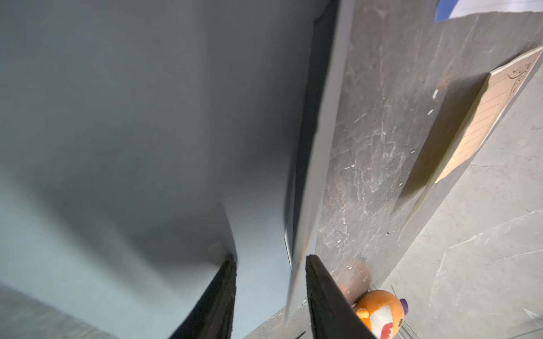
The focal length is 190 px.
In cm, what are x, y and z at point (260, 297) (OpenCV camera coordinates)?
(-0.8, 9.2, 13.7)

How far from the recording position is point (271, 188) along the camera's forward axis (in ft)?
0.268

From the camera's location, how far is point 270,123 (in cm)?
6.4

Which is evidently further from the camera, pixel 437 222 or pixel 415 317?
pixel 415 317

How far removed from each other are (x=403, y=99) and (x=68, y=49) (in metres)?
0.130

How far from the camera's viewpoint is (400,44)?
80 mm

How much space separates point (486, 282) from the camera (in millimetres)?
422

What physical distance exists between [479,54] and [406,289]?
77.3 centimetres

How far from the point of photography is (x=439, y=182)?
10.83 inches

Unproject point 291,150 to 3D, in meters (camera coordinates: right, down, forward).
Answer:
(0.008, -0.004, 0.077)

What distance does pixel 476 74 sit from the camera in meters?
0.141

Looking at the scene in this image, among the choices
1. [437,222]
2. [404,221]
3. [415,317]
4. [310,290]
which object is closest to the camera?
[310,290]

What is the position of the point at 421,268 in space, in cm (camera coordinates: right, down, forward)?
(44.4, 29.5, 55.8)

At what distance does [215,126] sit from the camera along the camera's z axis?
0.055 meters

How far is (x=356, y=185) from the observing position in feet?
0.419

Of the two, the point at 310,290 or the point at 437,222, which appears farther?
the point at 437,222

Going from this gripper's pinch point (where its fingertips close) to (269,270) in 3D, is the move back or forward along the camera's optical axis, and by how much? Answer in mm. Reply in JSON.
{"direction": "forward", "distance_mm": 27}

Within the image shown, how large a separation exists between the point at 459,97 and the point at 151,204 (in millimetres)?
212

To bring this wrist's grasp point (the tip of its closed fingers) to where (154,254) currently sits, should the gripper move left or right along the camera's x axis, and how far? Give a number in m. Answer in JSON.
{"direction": "left", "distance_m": 0.041}

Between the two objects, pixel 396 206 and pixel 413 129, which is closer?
pixel 413 129

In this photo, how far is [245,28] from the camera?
46 mm

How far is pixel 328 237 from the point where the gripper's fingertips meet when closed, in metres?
0.071

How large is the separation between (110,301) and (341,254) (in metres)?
0.186

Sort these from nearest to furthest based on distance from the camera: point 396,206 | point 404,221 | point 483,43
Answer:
point 483,43
point 396,206
point 404,221

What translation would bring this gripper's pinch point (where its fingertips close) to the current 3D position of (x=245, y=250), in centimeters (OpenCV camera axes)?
(-1.3, -0.8, 0.0)

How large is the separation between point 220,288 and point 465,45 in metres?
0.176

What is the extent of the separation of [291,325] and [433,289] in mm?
568
